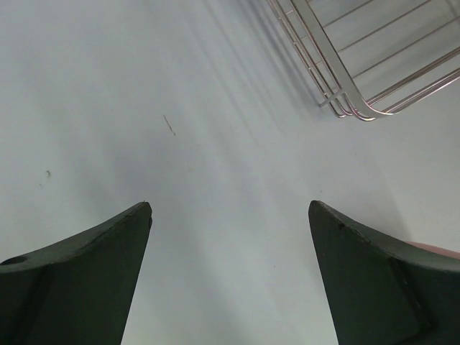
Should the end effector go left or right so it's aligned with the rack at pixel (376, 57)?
right
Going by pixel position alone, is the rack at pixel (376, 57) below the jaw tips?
no
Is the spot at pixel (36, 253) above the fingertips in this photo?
no
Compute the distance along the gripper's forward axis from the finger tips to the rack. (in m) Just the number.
0.212
